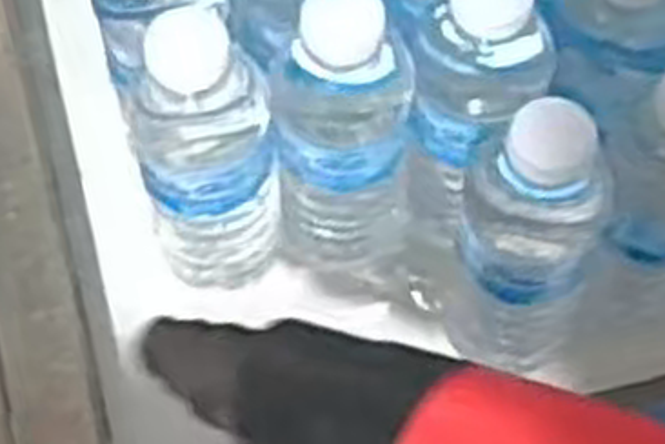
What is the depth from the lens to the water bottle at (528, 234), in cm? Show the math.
Opposite edges: (561, 96), (498, 367)
True size across the view ≈ 11.1 cm
Size in the image = √((561 - 498)² + (367 - 96)²) = 278 px
Focal length ≈ 1450 px
Distance = focal length × true size / size in the image = 1450 × 11.1 / 278 = 57.9 cm
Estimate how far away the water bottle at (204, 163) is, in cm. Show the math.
Opposite edges: (183, 6), (223, 287)
True size across the view ≈ 11.8 cm
Size in the image = √((223 - 183)² + (287 - 6)²) = 284 px
Distance = focal length × true size / size in the image = 1450 × 11.8 / 284 = 60.2 cm
